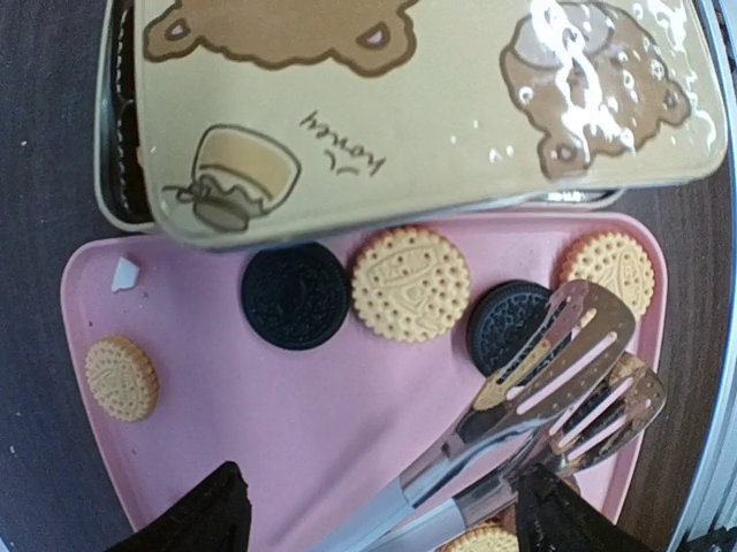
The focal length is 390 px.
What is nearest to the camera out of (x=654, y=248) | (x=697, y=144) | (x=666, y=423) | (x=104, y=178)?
(x=697, y=144)

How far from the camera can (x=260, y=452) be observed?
0.597 feet

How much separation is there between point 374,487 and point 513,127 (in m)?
0.17

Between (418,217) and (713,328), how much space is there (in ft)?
0.63

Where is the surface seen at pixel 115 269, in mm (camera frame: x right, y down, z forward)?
(-134, -9, 167)

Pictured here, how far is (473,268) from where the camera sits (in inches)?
6.20

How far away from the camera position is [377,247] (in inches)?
5.87

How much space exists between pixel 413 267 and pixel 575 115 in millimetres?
82

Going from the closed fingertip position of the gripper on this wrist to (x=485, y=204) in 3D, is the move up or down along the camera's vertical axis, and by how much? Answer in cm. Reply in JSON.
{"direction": "up", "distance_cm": 7.5}

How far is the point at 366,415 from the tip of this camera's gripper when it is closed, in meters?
0.08

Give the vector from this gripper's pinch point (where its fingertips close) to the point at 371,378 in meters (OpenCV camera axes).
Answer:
(-0.004, -0.012, 0.078)

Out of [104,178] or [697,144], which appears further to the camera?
[104,178]

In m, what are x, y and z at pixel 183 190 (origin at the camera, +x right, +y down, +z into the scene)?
(-0.055, -0.028, 0.098)

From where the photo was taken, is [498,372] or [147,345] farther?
[147,345]

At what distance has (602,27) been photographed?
8.5 cm

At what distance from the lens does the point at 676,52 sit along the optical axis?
8.2 centimetres

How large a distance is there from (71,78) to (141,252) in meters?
0.12

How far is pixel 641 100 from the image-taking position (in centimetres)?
8.7

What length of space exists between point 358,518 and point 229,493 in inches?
3.64

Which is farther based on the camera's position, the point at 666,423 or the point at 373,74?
the point at 666,423

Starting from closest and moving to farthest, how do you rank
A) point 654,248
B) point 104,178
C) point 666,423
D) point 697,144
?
point 697,144 < point 104,178 < point 654,248 < point 666,423

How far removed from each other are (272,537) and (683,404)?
10.05 inches

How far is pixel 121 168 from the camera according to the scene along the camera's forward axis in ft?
0.37

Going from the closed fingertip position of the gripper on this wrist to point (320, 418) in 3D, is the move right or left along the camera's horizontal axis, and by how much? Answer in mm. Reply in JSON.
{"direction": "left", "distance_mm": 29}

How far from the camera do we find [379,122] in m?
0.10

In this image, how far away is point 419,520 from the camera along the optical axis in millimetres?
158

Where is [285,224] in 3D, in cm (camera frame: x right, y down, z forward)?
(-2.4, -1.6, 9.8)
